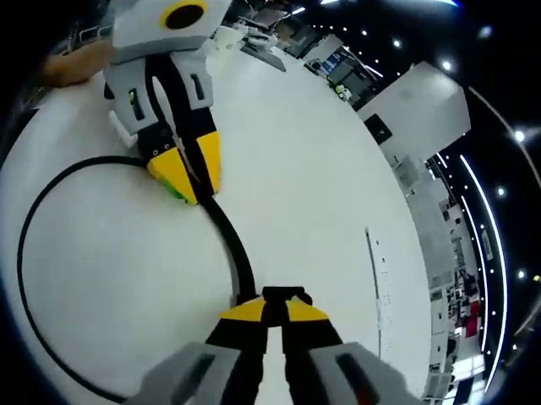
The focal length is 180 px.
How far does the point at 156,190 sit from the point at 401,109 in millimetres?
3133

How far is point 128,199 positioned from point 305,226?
172mm

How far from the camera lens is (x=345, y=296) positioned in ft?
0.605

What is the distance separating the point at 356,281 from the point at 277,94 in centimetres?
39.6

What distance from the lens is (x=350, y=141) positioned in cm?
48.5

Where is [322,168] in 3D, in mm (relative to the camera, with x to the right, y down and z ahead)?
(81, -76, 279)

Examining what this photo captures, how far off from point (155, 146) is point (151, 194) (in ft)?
0.129

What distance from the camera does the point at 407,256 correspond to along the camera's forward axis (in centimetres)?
39.6

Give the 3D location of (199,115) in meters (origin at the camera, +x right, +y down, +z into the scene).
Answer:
(-0.056, -0.076, 0.112)

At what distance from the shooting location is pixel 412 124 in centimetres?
173.0

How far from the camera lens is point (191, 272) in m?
0.109

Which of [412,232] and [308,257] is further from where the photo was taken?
[412,232]

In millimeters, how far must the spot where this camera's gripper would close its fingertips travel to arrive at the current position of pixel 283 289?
13

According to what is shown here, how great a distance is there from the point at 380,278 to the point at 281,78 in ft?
1.890

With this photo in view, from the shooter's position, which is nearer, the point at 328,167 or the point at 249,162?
the point at 249,162

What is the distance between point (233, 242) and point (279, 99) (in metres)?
0.327

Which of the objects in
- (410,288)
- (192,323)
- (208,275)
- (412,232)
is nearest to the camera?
(192,323)

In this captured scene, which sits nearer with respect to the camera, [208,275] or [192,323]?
[192,323]

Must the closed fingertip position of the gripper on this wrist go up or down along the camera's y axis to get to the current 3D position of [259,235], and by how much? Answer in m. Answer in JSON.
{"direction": "up", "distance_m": 0.037}

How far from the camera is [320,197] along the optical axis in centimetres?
23.6

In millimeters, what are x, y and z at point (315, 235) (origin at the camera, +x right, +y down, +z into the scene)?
(48, 24, 197)

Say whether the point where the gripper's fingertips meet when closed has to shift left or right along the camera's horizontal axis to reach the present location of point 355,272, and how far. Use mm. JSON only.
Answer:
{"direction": "right", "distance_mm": 100}

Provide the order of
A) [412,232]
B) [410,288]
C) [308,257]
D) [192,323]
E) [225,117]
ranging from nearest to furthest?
[192,323]
[308,257]
[225,117]
[410,288]
[412,232]

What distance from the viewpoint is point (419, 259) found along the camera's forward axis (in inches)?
20.24

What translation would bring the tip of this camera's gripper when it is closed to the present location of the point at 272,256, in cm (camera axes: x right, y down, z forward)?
(-1.2, -1.9, 2.5)

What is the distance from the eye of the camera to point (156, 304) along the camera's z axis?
0.085 meters

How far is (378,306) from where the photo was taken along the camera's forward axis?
8.50 inches
